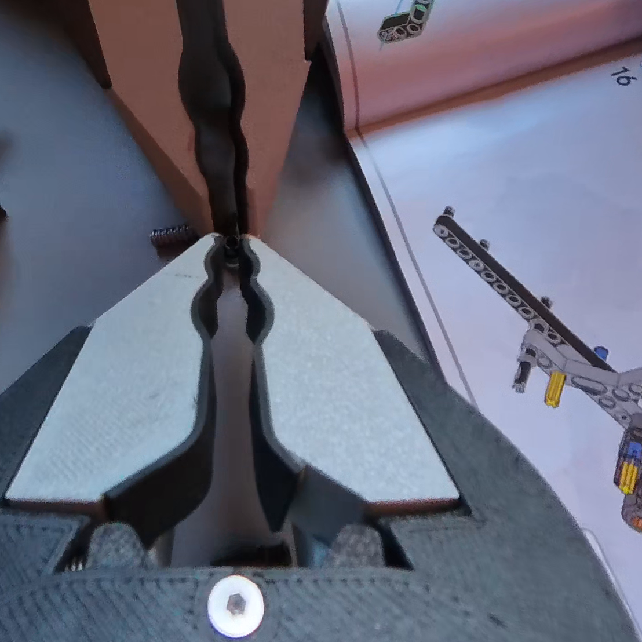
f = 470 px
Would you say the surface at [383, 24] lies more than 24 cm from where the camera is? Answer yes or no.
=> no
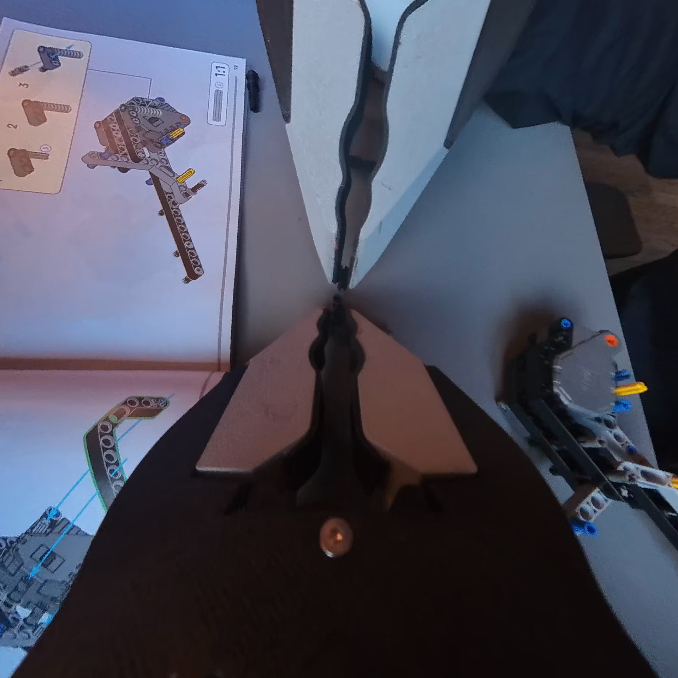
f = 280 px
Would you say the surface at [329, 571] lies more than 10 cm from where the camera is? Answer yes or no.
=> no
